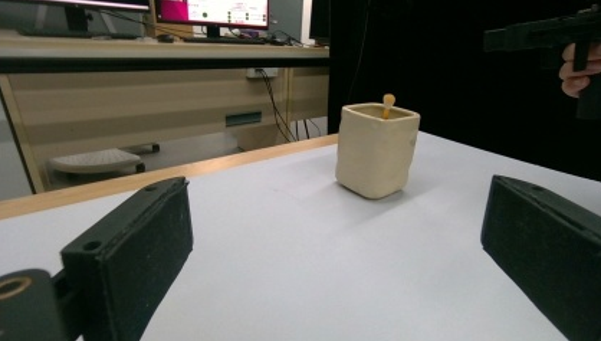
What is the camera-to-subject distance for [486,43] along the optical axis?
0.388 m

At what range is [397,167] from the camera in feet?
1.290

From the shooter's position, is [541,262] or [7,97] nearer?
[541,262]

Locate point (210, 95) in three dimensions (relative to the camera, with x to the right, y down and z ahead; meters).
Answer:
(-0.431, -0.360, 1.501)

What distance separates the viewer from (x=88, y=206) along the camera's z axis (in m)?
0.357

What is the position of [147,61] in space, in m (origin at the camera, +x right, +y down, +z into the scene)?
(-0.486, -0.348, 0.989)

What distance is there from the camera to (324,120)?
7.197 ft

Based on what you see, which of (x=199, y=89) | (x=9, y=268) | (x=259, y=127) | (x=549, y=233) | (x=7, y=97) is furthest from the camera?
(x=259, y=127)

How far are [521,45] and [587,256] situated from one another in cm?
31.2

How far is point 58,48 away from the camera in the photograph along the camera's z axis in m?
1.062

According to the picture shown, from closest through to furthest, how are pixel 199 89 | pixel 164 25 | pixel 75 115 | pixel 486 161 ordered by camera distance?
pixel 486 161, pixel 75 115, pixel 199 89, pixel 164 25

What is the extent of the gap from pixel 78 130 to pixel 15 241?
1.137m

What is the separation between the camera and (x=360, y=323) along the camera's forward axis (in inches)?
9.04

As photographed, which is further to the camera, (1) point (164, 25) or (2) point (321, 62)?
(1) point (164, 25)

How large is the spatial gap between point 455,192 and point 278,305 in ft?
1.041

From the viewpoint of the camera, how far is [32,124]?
1.134 metres

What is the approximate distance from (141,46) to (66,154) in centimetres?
51.7

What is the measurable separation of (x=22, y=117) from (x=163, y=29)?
2.800 feet

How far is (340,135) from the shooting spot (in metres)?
0.407

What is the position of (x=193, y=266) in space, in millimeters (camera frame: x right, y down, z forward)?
(-94, 85, 276)

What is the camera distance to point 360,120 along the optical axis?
37.5cm

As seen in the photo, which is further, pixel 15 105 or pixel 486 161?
pixel 15 105

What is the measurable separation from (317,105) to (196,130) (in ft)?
2.454
